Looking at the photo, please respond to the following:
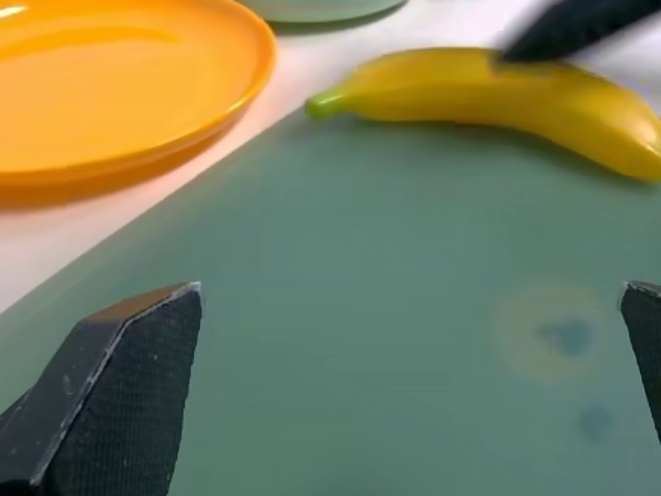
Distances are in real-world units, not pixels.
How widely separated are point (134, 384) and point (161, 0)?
34.9cm

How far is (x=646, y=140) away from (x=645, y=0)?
54 mm

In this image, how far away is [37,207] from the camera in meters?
0.247

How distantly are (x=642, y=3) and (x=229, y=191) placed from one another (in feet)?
0.564

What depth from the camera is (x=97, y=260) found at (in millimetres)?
219

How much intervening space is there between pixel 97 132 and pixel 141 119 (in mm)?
22

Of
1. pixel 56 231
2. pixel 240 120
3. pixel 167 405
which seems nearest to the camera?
pixel 167 405

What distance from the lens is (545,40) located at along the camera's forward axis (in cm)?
21.9

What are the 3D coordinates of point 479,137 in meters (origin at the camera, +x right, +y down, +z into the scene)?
(0.068, -0.050, 0.270)

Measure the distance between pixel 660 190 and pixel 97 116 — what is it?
258 mm

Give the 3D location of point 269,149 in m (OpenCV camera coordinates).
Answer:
(-0.027, -0.044, 0.270)

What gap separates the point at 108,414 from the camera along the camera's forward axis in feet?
0.225

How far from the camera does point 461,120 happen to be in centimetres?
27.4

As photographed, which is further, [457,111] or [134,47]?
[134,47]

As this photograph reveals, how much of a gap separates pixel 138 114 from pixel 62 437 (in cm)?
25.8

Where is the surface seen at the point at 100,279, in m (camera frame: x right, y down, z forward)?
(-0.080, 0.011, 0.211)

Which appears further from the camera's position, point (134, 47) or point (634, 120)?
point (134, 47)

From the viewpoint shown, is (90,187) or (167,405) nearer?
(167,405)

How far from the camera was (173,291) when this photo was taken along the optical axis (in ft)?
0.304

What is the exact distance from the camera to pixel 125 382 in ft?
0.238

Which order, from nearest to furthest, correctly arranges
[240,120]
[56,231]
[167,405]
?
[167,405] < [56,231] < [240,120]

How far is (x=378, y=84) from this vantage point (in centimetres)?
27.0

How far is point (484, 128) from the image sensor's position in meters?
0.276
